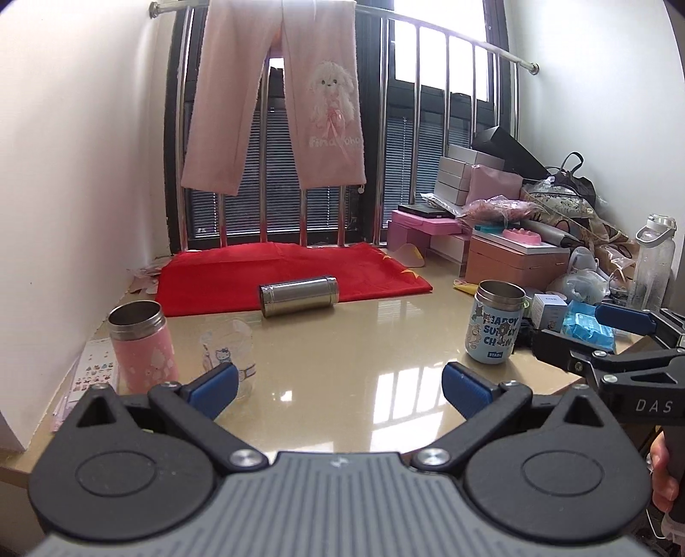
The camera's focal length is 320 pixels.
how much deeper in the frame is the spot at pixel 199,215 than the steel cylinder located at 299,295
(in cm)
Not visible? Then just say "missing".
41.0
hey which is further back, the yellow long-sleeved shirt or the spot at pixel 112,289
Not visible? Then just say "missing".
missing
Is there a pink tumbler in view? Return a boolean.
True
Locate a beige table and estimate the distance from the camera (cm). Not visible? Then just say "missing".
342,368, 45.1 centimetres
